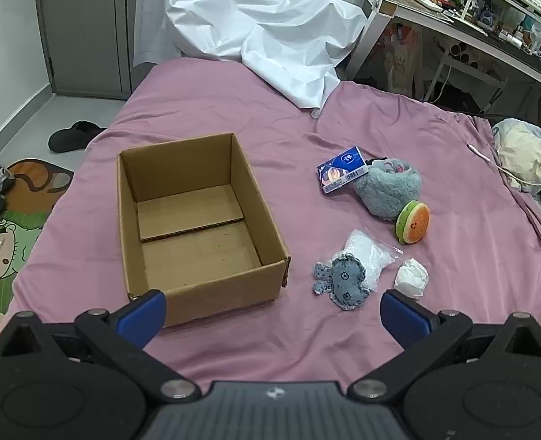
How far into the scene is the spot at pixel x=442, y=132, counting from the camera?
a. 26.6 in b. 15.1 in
a
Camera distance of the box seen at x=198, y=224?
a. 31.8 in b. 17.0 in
b
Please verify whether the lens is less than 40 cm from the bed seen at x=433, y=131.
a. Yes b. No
b
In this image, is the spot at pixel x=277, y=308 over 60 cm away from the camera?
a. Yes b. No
b
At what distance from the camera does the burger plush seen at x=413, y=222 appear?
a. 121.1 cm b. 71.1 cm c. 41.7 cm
c
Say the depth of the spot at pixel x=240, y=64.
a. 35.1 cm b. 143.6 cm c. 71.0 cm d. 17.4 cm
c
